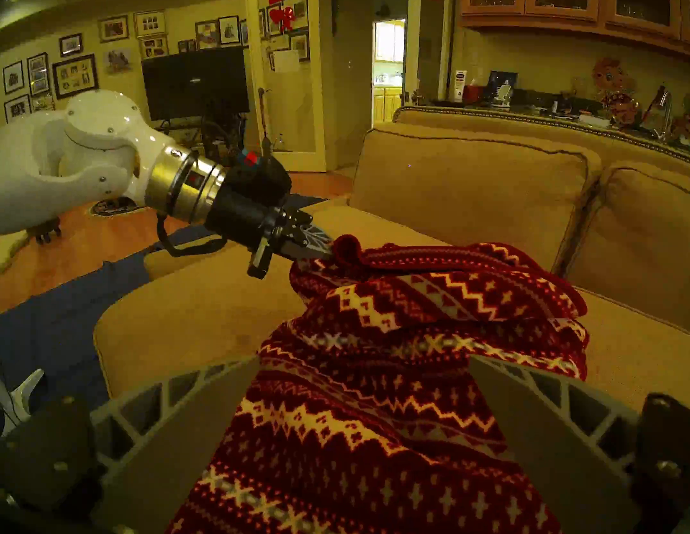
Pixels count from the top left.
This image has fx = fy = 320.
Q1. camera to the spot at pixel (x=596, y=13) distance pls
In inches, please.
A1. Maybe 45.7 inches.

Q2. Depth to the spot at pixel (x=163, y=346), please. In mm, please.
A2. It's about 460 millimetres away.

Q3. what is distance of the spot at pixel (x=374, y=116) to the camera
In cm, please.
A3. I'd say 436.0 centimetres.

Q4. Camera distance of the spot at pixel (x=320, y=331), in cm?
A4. About 31.1 centimetres from the camera.

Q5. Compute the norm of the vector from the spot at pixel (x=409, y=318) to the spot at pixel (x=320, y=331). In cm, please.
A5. 9.2 centimetres or so.

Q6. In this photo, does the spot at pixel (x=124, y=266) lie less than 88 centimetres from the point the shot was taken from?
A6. No

